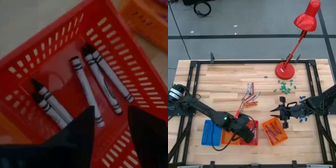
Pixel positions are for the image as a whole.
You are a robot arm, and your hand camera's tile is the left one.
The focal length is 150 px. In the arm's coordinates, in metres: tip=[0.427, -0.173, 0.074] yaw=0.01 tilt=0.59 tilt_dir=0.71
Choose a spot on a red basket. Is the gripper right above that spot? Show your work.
Red basket: at (4, 74)
Going straight down, the gripper lands at: (78, 103)
Gap right in the picture ≈ -0.071 m
Gap up in the picture ≈ 0.027 m
Picture right, in the arm's axes = (cos(yaw), sin(yaw)) = (cos(0.01), sin(0.01)) = (1.000, 0.010)
Picture up, in the arm's axes = (-sin(yaw), cos(yaw)) = (-0.010, 1.000)
Move = gap right × picture right + gap up × picture up = -0.071 × (1.000, 0.010) + 0.027 × (-0.010, 1.000) = (-0.071, 0.026) m
Target = tip + move = (0.427, -0.173) + (-0.071, 0.026) = (0.356, -0.147) m
Distance to move = √((-0.071)² + 0.026²) = 0.076 m
Lined up (within 0.02 m)? 0.076 ≥ 0.02, so no
